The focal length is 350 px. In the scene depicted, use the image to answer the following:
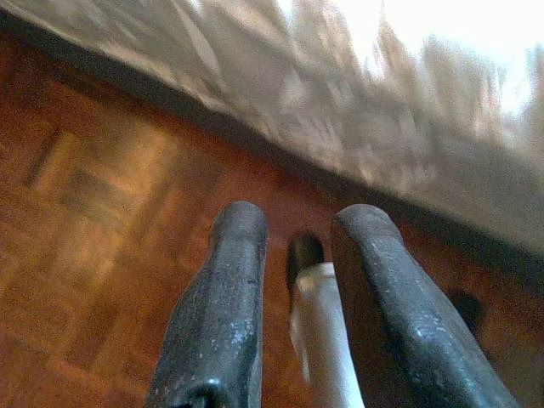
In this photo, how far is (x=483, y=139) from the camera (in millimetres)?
293

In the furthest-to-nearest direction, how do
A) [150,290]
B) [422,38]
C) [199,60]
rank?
[150,290], [199,60], [422,38]

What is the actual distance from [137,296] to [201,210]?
0.670 feet

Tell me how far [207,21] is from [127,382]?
644 millimetres

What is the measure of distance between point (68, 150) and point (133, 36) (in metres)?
0.400

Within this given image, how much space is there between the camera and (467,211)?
0.396m

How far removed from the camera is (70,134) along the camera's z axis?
26.22 inches

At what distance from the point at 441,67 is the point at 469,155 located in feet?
0.287

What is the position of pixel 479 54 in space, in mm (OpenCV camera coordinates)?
(164, -119, 268)

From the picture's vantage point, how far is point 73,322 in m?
0.643

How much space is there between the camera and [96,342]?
644 mm

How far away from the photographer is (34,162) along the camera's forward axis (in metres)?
0.659

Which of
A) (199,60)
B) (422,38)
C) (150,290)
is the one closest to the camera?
(422,38)

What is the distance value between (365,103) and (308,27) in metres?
0.084

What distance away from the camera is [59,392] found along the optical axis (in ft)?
2.095

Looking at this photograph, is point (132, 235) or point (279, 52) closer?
point (279, 52)

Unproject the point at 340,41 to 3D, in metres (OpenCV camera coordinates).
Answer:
(0.055, -0.133, 0.276)

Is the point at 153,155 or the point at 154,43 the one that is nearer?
the point at 154,43

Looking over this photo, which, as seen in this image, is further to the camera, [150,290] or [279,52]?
[150,290]

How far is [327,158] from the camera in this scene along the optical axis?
1.478 feet

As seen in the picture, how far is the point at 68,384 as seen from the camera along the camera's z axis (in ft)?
2.098

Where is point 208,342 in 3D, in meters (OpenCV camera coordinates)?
(-0.010, 0.022, 0.056)
